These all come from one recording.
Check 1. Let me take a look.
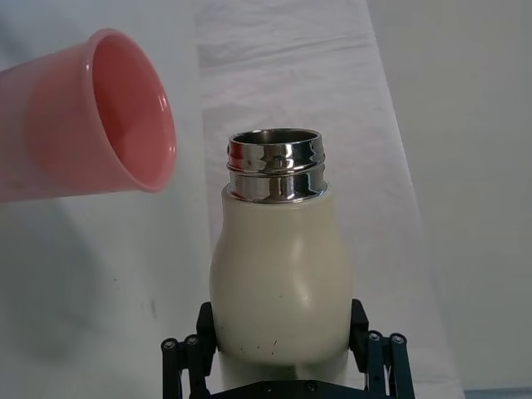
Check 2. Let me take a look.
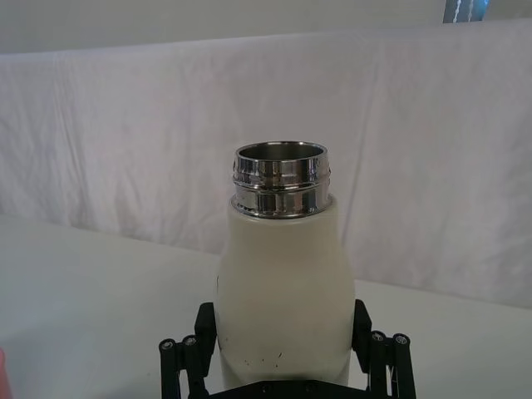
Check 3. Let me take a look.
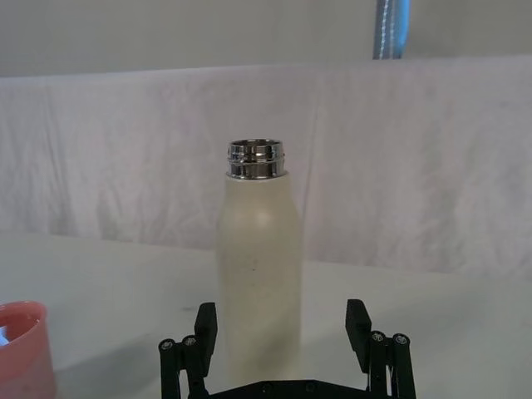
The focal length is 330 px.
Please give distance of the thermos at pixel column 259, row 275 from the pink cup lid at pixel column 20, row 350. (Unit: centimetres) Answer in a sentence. The segment joining the thermos at pixel column 259, row 275 and the pink cup lid at pixel column 20, row 350 has a length of 20.2 cm.
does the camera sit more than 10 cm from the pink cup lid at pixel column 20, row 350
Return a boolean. true
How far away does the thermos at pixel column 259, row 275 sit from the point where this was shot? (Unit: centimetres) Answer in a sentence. From the lens, the thermos at pixel column 259, row 275 is about 21.7 cm away.
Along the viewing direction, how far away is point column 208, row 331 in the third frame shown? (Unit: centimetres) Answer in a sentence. The range from the camera to point column 208, row 331 in the third frame shown is 15.7 cm.
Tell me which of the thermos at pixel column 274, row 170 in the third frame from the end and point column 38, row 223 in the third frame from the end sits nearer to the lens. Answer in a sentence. Checking the thermos at pixel column 274, row 170 in the third frame from the end against point column 38, row 223 in the third frame from the end, the one with less depth is the thermos at pixel column 274, row 170 in the third frame from the end.
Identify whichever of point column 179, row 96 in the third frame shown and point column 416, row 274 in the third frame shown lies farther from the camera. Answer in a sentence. Of point column 179, row 96 in the third frame shown and point column 416, row 274 in the third frame shown, the one with the larger depth is point column 179, row 96 in the third frame shown.
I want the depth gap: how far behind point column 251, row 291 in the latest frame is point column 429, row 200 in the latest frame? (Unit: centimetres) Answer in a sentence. Seen from the camera, point column 429, row 200 in the latest frame lies further off than point column 251, row 291 in the latest frame by about 29.7 cm.
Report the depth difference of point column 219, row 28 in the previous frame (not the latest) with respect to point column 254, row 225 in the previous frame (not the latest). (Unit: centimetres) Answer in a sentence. Subtracting the depth of point column 254, row 225 in the previous frame (not the latest) from that of point column 219, row 28 in the previous frame (not the latest) gives 58.4 cm.
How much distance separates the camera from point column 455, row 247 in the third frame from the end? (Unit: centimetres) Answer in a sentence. The camera is separated from point column 455, row 247 in the third frame from the end by 70.7 cm.
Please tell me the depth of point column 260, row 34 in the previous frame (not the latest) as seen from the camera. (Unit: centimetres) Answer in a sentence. The estimated depth of point column 260, row 34 in the previous frame (not the latest) from the camera is 68.5 cm.
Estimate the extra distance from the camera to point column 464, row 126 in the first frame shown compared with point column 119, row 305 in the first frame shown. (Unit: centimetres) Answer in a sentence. Point column 464, row 126 in the first frame shown is more remote from the camera than point column 119, row 305 in the first frame shown by 53.0 cm.
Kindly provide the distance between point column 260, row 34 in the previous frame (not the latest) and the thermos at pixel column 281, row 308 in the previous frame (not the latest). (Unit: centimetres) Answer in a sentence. The straight-line distance between point column 260, row 34 in the previous frame (not the latest) and the thermos at pixel column 281, row 308 in the previous frame (not the latest) is 68.1 cm.
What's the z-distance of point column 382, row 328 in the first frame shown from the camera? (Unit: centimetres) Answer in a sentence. The camera is separated from point column 382, row 328 in the first frame shown by 45.3 cm.
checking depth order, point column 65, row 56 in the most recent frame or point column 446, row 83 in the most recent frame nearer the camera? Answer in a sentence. Of point column 446, row 83 in the most recent frame and point column 65, row 56 in the most recent frame, the one nearer the lens is point column 446, row 83 in the most recent frame.
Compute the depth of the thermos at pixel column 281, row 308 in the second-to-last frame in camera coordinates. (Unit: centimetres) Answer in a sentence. The depth of the thermos at pixel column 281, row 308 in the second-to-last frame is 13.5 cm.
